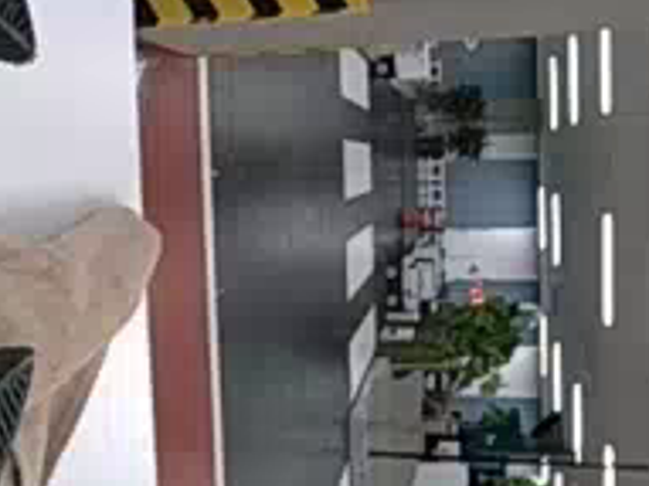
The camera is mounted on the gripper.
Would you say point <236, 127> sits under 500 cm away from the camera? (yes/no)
Yes.
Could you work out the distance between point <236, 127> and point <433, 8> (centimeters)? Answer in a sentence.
The real-world distance between point <236, 127> and point <433, 8> is approximately 164.7 cm.
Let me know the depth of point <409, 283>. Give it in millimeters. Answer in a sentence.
Relative to the camera, point <409, 283> sits at a depth of 9701 mm.
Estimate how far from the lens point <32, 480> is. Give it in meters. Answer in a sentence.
The distance from the camera to point <32, 480> is 0.321 m.
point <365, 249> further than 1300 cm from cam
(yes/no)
No.
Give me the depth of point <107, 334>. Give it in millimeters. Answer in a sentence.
Point <107, 334> has a depth from the camera of 397 mm.
